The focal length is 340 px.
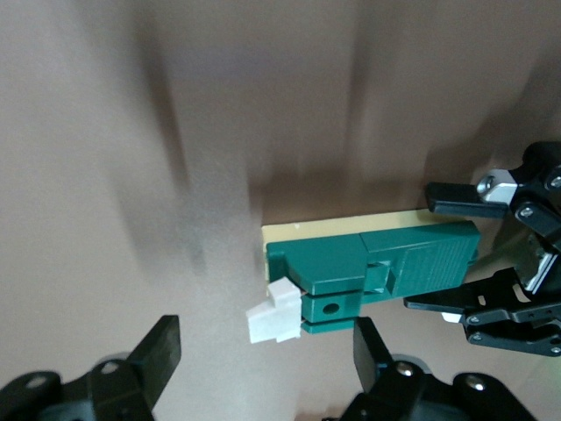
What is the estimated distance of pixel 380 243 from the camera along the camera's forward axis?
0.599 ft

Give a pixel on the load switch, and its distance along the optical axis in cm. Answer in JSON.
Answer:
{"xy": [377, 267], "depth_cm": 18.6}

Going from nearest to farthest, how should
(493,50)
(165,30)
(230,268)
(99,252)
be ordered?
1. (165,30)
2. (493,50)
3. (99,252)
4. (230,268)

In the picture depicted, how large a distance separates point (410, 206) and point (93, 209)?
176 mm

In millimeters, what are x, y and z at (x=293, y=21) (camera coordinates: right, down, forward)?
(4, -77, 137)

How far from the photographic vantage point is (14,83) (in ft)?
0.44

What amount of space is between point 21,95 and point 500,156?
0.785 ft

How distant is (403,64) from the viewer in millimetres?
154

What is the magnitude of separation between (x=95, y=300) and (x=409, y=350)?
0.25 m

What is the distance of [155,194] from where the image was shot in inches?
6.77

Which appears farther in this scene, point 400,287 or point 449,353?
point 449,353

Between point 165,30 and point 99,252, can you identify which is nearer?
point 165,30

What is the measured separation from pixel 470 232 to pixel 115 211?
0.19 m

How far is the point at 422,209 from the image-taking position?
20.4 centimetres

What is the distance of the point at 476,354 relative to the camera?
324 millimetres

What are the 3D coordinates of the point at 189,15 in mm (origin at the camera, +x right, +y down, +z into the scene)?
(-36, -76, 131)

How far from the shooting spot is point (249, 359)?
0.27 metres

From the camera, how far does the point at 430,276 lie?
0.20 metres
